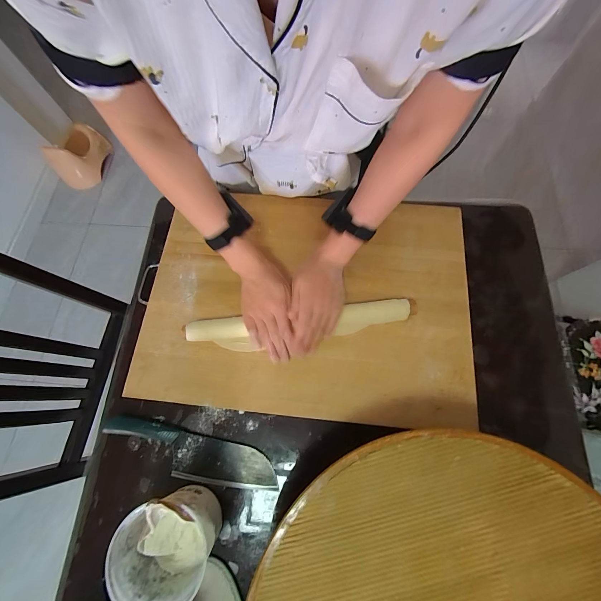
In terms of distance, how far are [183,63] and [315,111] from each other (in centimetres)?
12.0

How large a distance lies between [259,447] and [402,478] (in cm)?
22.5

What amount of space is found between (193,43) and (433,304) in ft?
1.528

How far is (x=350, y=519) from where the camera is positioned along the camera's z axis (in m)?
0.315

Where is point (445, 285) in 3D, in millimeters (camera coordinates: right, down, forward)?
(257, -26, 501)

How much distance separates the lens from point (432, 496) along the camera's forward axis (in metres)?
0.319

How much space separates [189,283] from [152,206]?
4.495 ft

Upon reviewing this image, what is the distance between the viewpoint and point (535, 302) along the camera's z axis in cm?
52.6

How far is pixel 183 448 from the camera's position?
0.449 meters

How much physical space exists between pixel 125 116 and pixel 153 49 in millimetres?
120

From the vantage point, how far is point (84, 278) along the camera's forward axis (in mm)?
1424

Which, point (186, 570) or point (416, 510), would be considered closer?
point (416, 510)

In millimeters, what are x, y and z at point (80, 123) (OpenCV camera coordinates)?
(-1377, -1108, 1767)

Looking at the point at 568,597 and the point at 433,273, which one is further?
the point at 433,273

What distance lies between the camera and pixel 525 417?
1.507 ft

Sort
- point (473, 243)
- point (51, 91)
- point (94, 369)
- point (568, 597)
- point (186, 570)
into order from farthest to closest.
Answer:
1. point (51, 91)
2. point (94, 369)
3. point (473, 243)
4. point (186, 570)
5. point (568, 597)

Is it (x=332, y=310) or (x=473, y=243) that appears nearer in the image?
(x=332, y=310)

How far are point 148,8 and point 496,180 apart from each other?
1920mm

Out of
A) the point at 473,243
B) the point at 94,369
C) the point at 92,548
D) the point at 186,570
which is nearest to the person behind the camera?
the point at 186,570

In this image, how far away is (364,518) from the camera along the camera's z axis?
0.315m

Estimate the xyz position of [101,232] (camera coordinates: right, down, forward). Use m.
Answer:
(-1.087, -0.369, 1.540)

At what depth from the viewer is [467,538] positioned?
0.306 metres

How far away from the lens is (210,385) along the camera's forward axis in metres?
0.462
